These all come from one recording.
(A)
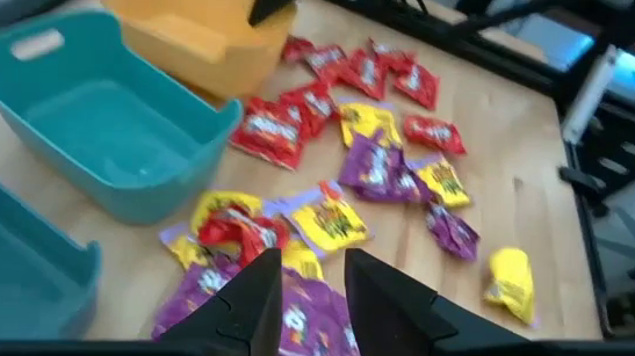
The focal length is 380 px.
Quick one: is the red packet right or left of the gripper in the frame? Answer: right
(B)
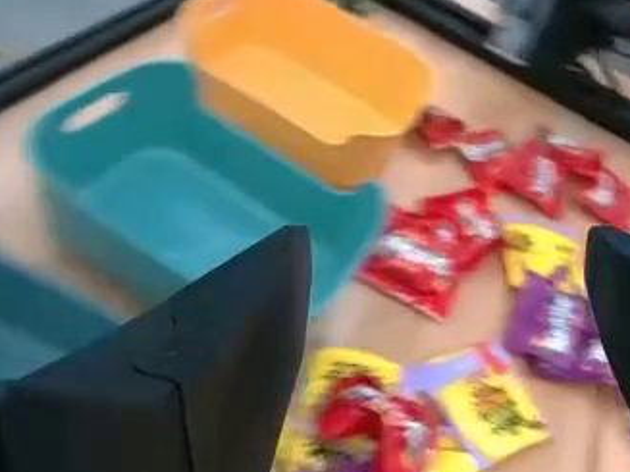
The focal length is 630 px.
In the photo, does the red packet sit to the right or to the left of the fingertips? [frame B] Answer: right
